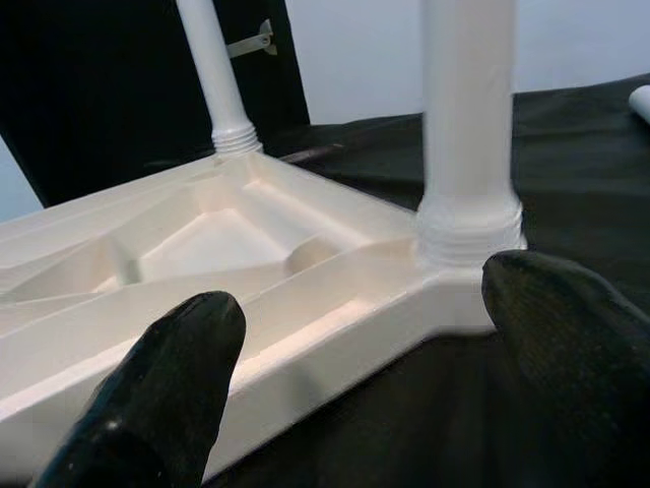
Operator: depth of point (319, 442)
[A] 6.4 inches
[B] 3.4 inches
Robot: A
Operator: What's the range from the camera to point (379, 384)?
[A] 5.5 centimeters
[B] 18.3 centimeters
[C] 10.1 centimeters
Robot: B
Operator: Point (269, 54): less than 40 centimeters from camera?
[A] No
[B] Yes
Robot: A
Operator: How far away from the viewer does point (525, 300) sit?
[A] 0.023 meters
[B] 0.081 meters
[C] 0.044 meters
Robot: B
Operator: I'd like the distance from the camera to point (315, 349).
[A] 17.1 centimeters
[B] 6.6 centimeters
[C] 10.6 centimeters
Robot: A
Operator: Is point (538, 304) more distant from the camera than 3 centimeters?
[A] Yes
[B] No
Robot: A
